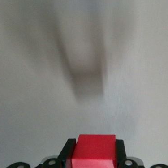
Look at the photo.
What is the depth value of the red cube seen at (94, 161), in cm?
Approximately 12.1 cm.

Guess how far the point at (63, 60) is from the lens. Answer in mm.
It's 201 mm away.

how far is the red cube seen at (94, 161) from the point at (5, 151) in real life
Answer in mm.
The distance is about 191 mm.

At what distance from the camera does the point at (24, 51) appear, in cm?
It's roughly 20.1 cm from the lens.

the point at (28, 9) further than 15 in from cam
no

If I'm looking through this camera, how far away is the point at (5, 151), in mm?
About 263 mm.

